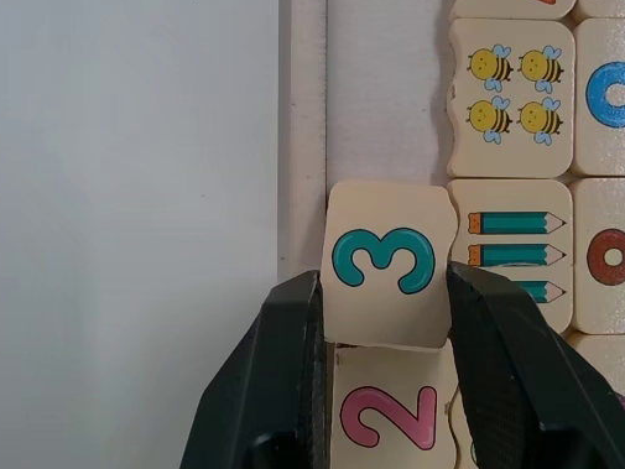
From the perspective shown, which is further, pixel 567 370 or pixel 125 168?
pixel 125 168

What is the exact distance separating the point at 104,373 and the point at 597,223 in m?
0.118

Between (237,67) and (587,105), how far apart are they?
8.0 cm

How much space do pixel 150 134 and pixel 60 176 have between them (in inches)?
0.92

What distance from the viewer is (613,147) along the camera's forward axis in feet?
0.346

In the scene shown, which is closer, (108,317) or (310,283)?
(310,283)

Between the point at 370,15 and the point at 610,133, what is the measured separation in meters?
0.061

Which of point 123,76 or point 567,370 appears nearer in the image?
point 567,370

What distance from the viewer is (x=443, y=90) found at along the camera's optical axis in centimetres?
10.8

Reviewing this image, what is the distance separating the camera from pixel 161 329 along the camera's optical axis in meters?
0.115

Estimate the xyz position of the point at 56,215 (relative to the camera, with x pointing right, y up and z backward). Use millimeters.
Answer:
(-60, 4, -116)

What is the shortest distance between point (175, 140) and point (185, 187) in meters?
0.011

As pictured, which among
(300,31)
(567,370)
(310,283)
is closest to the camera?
(567,370)

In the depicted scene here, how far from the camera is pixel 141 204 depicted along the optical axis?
4.52 inches

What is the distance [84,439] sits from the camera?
116mm

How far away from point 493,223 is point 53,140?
0.103 m

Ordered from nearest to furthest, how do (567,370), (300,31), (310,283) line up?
(567,370)
(310,283)
(300,31)

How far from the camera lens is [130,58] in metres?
0.115

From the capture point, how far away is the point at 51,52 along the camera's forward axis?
0.116 meters

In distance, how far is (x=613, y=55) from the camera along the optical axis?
4.15 inches

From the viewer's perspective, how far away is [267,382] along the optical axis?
2.55 inches

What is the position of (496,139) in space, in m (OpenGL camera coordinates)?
(0.041, 0.021, -0.107)

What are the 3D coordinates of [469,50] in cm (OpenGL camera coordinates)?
(3.6, 4.2, -10.7)
